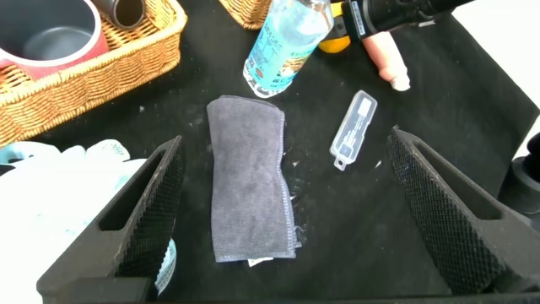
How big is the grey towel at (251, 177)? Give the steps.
Physical size: about 17.1 cm
Edge pixels: (247, 99), (256, 258)
Size in the image = sqrt((256 - 247)^2 + (258 - 99)^2) = 159 px
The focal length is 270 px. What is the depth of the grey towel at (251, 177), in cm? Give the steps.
Distance = focal length * physical size / size in the image = 270 * 17.1 / 159 = 29.0 cm
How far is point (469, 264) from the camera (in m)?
0.074
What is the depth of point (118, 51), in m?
0.252
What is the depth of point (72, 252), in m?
0.068
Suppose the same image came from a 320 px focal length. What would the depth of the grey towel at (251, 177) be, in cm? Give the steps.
Distance = focal length * physical size / size in the image = 320 * 17.1 / 159 = 34.4 cm
